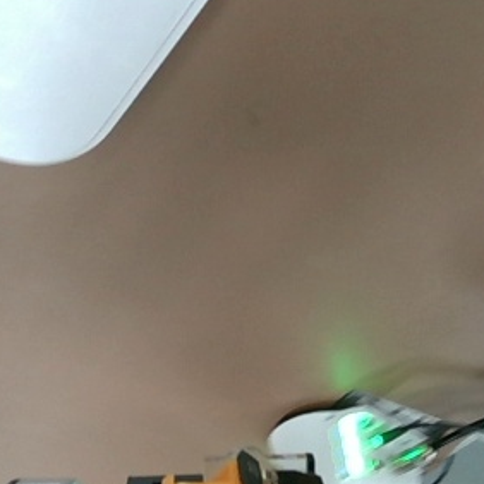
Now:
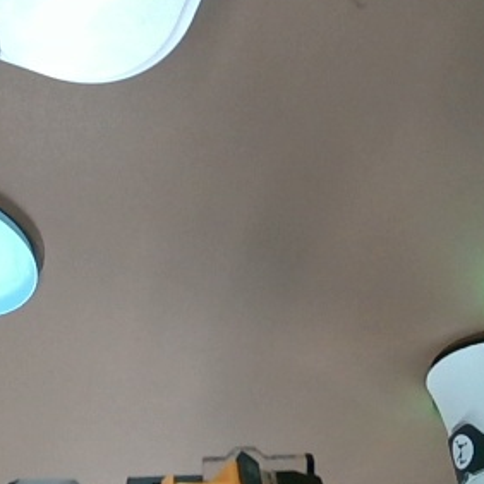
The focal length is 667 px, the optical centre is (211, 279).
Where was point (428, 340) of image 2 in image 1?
[275, 403]
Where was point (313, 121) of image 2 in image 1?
[202, 204]
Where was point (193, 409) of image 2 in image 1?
[53, 437]
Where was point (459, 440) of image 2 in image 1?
out of view
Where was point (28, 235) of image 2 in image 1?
out of view
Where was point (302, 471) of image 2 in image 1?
on the gripper
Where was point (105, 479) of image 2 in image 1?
out of view
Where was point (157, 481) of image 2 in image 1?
on the gripper
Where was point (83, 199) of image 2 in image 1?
out of view
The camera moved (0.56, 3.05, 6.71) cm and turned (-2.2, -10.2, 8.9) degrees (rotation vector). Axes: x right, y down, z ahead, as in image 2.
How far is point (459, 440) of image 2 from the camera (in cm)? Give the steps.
Same point in image 1: out of view, so can't triangulate
Estimated depth ≈ 71.4 cm
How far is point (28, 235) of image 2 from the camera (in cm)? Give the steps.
Same point in image 1: out of view, so can't triangulate
Estimated depth ≈ 66.0 cm
